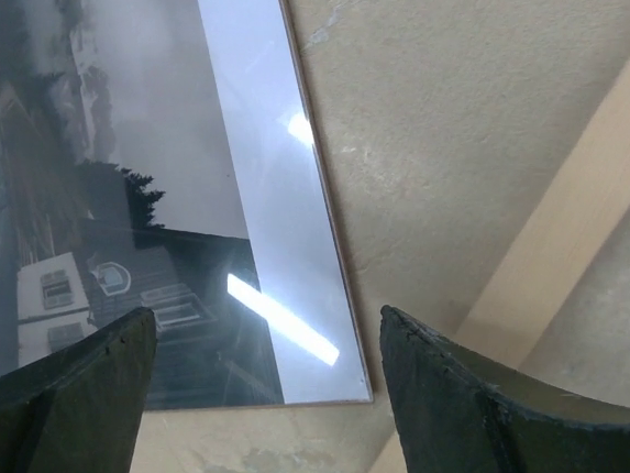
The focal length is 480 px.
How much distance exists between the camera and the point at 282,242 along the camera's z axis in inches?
7.71

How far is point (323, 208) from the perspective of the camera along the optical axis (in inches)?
7.39

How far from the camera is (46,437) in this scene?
7.4 cm

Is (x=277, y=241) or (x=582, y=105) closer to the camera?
(x=582, y=105)

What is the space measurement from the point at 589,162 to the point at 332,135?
86 mm

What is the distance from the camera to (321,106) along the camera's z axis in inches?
7.40

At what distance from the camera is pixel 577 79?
0.510ft

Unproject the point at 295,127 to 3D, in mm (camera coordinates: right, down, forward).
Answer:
(-8, -43, 190)

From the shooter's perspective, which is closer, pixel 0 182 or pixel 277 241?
pixel 277 241

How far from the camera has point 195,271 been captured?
0.214 metres

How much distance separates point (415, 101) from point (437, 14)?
3.0 cm

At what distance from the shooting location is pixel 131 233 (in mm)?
228

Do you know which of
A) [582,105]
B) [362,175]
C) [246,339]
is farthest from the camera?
[246,339]

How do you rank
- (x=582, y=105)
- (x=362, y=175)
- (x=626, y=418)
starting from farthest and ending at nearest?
(x=362, y=175), (x=582, y=105), (x=626, y=418)

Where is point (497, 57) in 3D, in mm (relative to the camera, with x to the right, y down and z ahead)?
(60, -59, 164)

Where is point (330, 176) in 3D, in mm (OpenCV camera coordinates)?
(5, -23, 188)

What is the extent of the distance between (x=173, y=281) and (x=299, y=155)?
86mm

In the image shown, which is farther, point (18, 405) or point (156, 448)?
point (156, 448)

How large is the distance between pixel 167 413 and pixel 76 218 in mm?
112

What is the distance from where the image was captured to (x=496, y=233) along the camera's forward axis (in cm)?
16.8

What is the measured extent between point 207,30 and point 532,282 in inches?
6.35

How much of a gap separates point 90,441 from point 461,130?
146 millimetres

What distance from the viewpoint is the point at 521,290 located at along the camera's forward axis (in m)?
0.147
